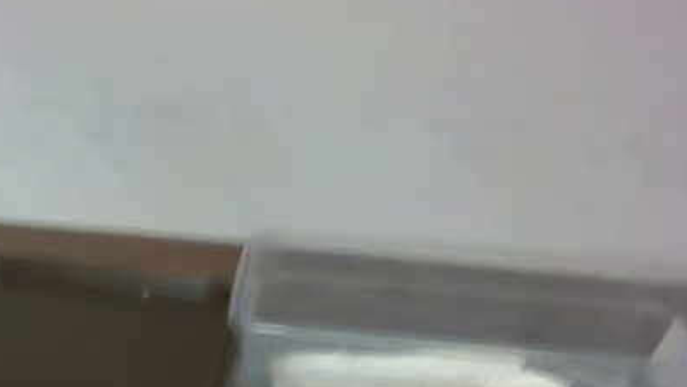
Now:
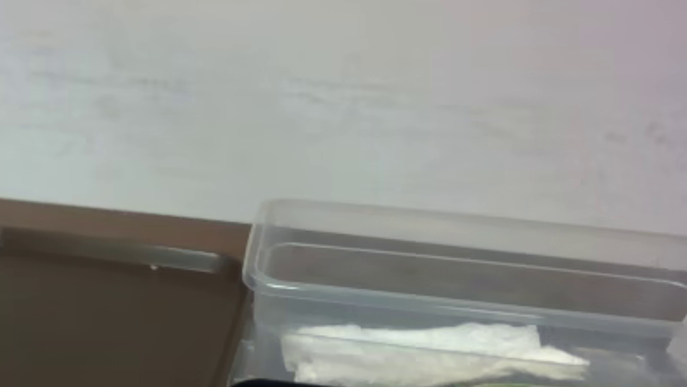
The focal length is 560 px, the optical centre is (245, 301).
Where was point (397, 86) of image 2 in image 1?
[382, 110]
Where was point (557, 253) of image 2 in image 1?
[538, 278]
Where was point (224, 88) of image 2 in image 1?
[212, 113]
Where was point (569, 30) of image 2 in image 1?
[549, 54]
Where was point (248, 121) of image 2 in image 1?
[236, 144]
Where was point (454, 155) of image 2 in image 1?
[439, 175]
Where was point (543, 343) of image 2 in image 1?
[525, 367]
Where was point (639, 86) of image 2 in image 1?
[618, 108]
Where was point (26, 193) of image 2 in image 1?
[19, 216]
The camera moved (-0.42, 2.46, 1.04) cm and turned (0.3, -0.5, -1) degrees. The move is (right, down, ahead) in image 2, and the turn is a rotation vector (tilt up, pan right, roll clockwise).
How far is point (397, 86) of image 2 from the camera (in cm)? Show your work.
Same point in image 1: (382, 110)
Lens distortion: small
Corrected for the turn = (382, 110) rotated by (-0.3, 0.5, 1) degrees = (390, 115)
Disparity in y = 115 - 86 = 29 px
Pixels from centre = 115 - 301 = -186 px
Depth = (focal length * move down - pixels from centre * move ahead) / disparity = (560 * 2.46 - (-186) * 1.04) / 29 = (1377.6 - (-193.44)) / 29 = 1571.04 / 29 = 54.2 cm
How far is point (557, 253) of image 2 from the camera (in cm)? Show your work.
Same point in image 1: (538, 278)
Lens distortion: small
Corrected for the turn = (538, 278) rotated by (-0.3, 0.5, 1) degrees = (545, 286)
Disparity in y = 286 - 253 = 33 px
Pixels from centre = 286 - 301 = -15 px
Depth = (focal length * move down - pixels from centre * move ahead) / disparity = (560 * 2.46 - (-15) * 1.04) / 33 = (1377.6 - (-15.6)) / 33 = 1393.2 / 33 = 42.2 cm
